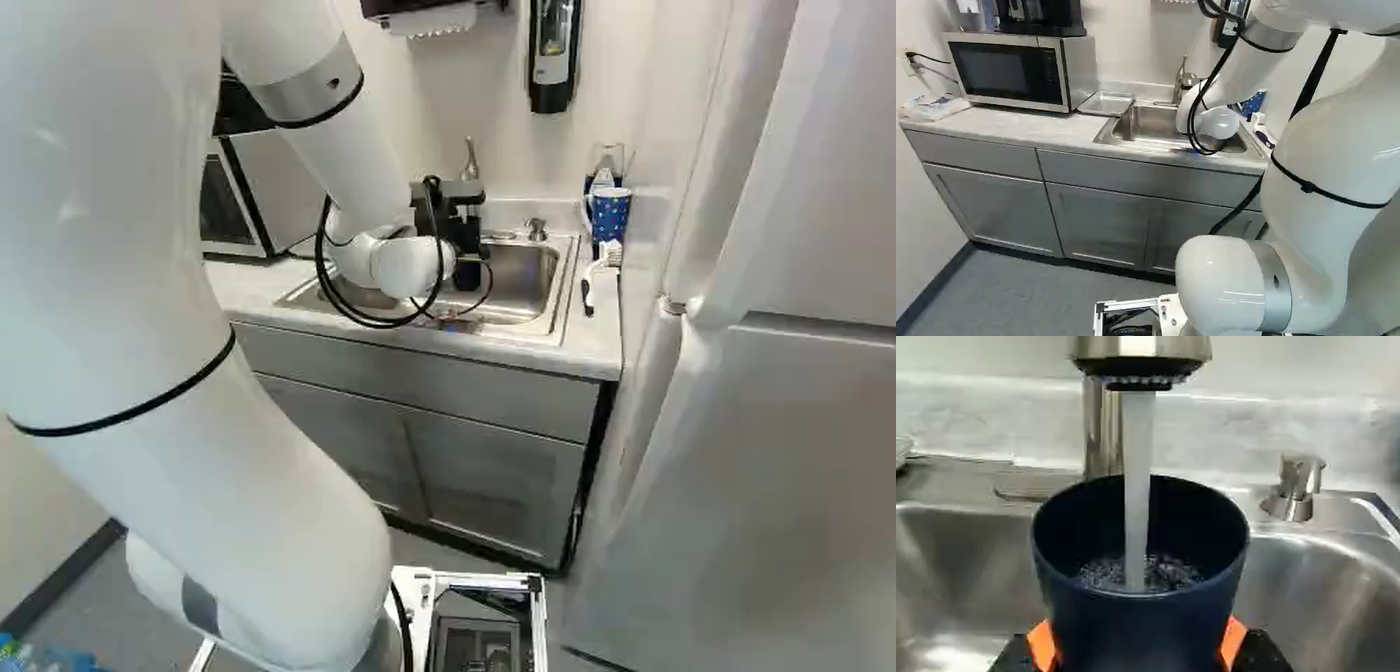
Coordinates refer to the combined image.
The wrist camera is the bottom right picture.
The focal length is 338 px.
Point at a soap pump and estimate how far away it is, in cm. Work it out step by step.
Location: (1294, 486)
Edge pixels: (1282, 520), (1304, 455)
Size in the image = √((1304 - 1282)² + (520 - 455)²) = 69 px
True size ≈ 6.6 cm
Depth = focal length × true size / size in the image = 338 × 6.6 / 69 = 32.3 cm
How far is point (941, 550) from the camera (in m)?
0.38
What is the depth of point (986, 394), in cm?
40.5
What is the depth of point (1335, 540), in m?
0.33
